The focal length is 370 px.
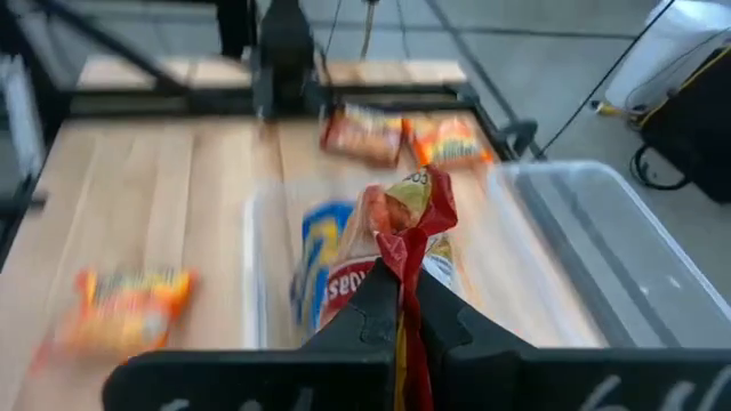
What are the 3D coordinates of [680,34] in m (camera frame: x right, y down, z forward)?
(1.751, -0.958, 2.034)

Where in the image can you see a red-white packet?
(402, 234)

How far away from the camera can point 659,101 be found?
235.4 cm

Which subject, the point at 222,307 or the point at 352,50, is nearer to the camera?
the point at 222,307

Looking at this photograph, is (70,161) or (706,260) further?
(706,260)

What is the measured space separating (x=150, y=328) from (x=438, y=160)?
464mm

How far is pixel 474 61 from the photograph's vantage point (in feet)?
8.73

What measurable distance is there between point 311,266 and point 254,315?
122 mm

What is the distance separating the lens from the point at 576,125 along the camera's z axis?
2.34 metres

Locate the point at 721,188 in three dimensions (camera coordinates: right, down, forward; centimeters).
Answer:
(194.1, -10.6, 199.6)

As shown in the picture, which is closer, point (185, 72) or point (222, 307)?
point (222, 307)

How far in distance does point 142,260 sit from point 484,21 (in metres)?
3.38

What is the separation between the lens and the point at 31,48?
503 millimetres

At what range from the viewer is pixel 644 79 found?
7.459 feet

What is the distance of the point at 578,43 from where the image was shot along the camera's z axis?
3.12 metres

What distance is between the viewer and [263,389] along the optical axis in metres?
0.04

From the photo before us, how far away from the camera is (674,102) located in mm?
2043

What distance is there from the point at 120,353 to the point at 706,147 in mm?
2679
